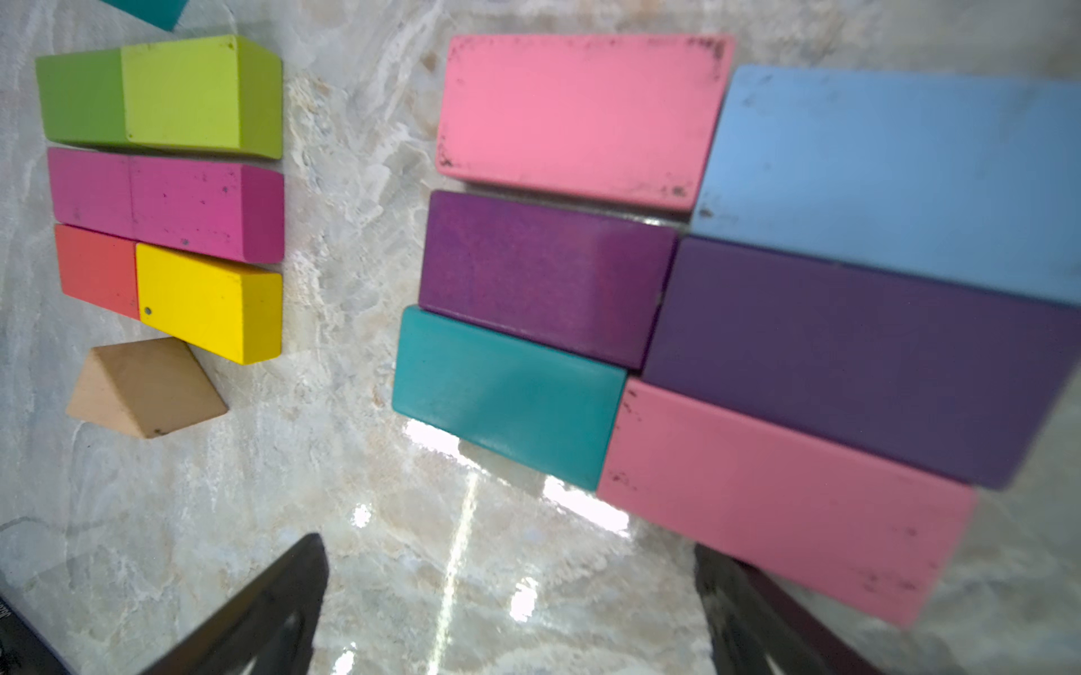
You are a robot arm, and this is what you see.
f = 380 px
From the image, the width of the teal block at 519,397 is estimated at 2.9 cm.
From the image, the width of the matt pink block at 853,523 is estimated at 2.8 cm.
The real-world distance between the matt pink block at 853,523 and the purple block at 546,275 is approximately 7.7 cm.
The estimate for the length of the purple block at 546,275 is 5.9 cm.
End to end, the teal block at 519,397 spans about 6.0 cm.
